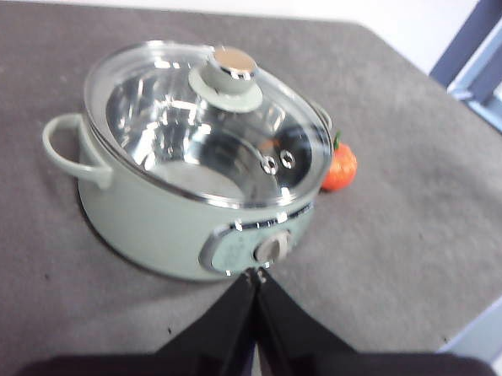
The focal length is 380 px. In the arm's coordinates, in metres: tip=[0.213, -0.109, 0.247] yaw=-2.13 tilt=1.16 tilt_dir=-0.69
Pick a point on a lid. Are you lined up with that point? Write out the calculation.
Lid: at (173, 124)
Spot straight below the gripper: below the picture
Gap right in the picture ≈ -0.051 m
Gap up in the picture ≈ 0.311 m
Picture right, in the arm's axes = (cos(yaw), sin(yaw)) = (cos(-2.13), sin(-2.13)) = (-0.531, -0.848)
Picture up, in the arm's axes = (-sin(yaw), cos(yaw)) = (0.848, -0.531)
Move = gap right × picture right + gap up × picture up = -0.051 × (-0.531, -0.848) + 0.311 × (0.848, -0.531) = (0.291, -0.122) m
Goal = tip + move = (0.213, -0.109) + (0.291, -0.122) = (0.504, -0.231) m
Distance to move = √(0.291² + (-0.122)²) = 0.316 m
Lined up (within 0.02 m)? 0.316 ≥ 0.02, so no
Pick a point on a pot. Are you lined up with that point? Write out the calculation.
Pot: at (201, 169)
Spot straight below the gripper: below the picture
Gap right in the picture ≈ -0.007 m
Gap up in the picture ≈ 0.308 m
Picture right, in the arm's axes = (cos(yaw), sin(yaw)) = (cos(-2.13), sin(-2.13)) = (-0.531, -0.848)
Picture up, in the arm's axes = (-sin(yaw), cos(yaw)) = (0.848, -0.531)
Move = gap right × picture right + gap up × picture up = -0.007 × (-0.531, -0.848) + 0.308 × (0.848, -0.531) = (0.265, -0.158) m
Goal = tip + move = (0.213, -0.109) + (0.265, -0.158) = (0.478, -0.267) m
Distance to move = √(0.265² + (-0.158)²) = 0.309 m
Lined up (within 0.02 m)? 0.309 ≥ 0.02, so no
